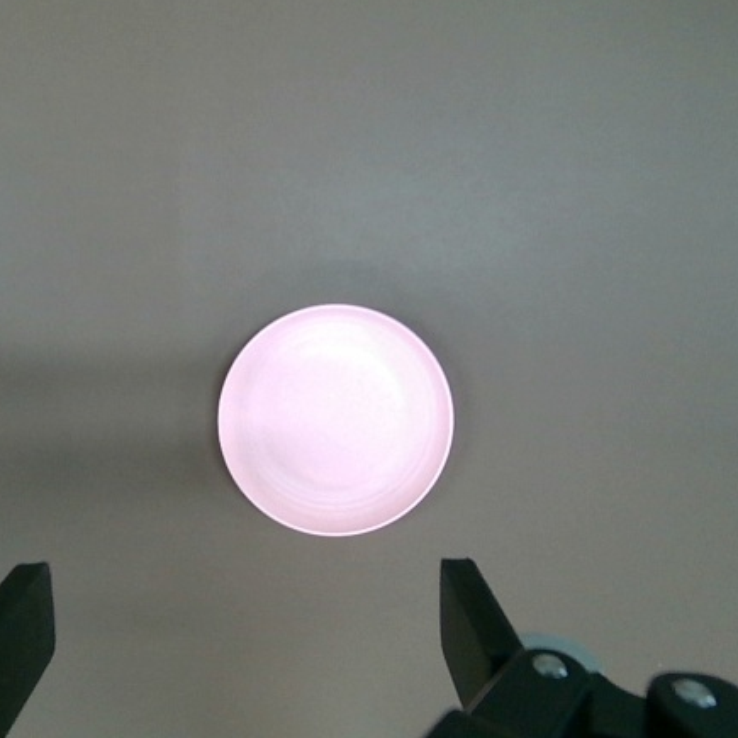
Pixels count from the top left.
Is 200 millimetres more than the distance from the fingertips to the pink plate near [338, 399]?
A) No
B) Yes
A
